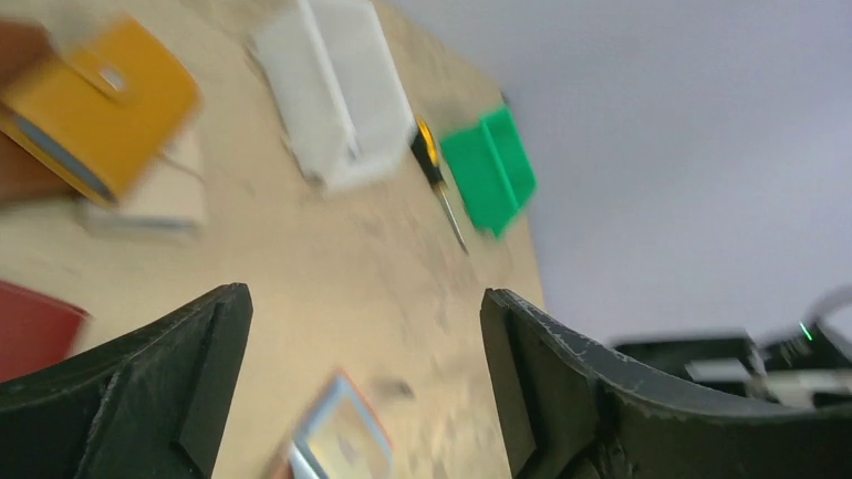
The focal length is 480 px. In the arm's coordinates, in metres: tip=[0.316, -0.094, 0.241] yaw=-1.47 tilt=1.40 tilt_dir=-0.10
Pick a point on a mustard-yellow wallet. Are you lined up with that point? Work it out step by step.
Mustard-yellow wallet: pixel (101, 103)
Where the gripper would land if lowered straight down: (82, 371)
Offset right in the picture ≈ -0.049 m (measured in the arm's xy plane; from this camera angle, the point appears right of the landing spot)
Offset up in the picture ≈ 0.138 m
Picture right, in the arm's axes = (cos(yaw), sin(yaw)) = (cos(-1.47), sin(-1.47)) = (0.101, -0.995)
Picture up, in the arm's axes = (-sin(yaw), cos(yaw)) = (0.995, 0.101)
Move = offset right × picture right + offset up × picture up = -0.049 × (0.101, -0.995) + 0.138 × (0.995, 0.101) = (0.132, 0.063) m
Target = tip + move = (0.316, -0.094) + (0.132, 0.063) = (0.448, -0.031) m
Distance to move = √(0.132² + 0.063²) = 0.146 m
Lined up (within 0.02 m)? 0.146 ≥ 0.02, so no
